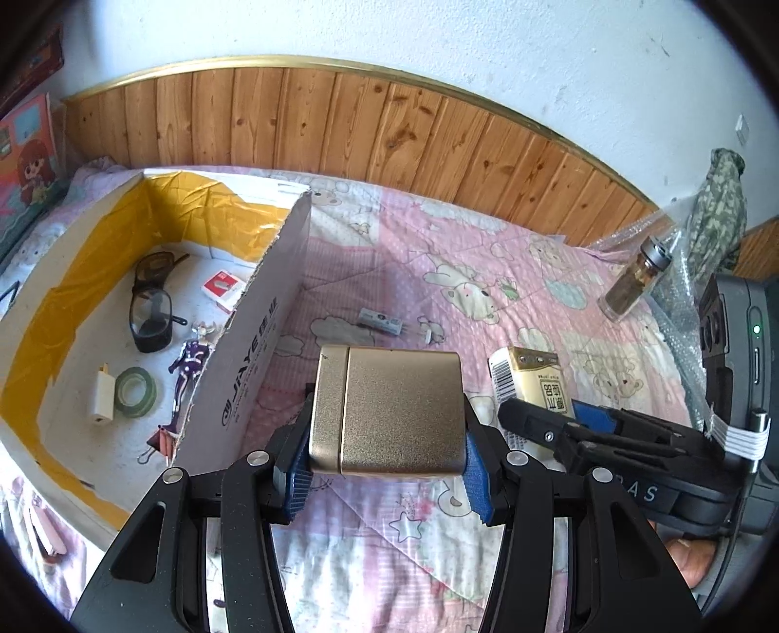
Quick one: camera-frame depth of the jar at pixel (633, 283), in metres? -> 0.43 metres
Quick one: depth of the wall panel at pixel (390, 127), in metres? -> 0.45 metres
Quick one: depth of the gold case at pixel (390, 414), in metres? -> 0.09 metres
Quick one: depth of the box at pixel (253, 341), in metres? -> 0.19 metres
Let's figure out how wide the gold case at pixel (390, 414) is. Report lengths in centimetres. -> 5 centimetres
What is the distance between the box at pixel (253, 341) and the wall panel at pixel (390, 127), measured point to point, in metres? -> 0.45 metres
